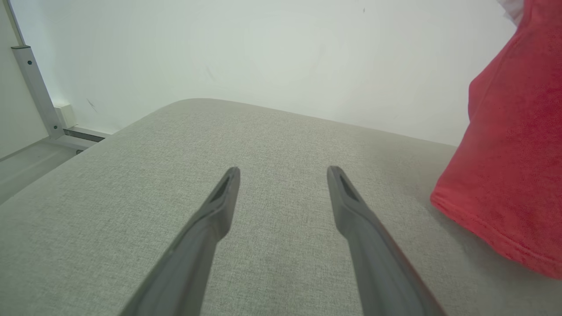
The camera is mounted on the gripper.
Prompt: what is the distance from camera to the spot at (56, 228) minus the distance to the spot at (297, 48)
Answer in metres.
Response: -0.386 metres

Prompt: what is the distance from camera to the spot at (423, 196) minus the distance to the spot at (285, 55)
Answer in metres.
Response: -0.309 metres

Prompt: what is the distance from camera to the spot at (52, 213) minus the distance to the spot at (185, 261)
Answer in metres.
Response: 0.143 metres

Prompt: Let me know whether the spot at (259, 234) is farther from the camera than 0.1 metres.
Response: yes

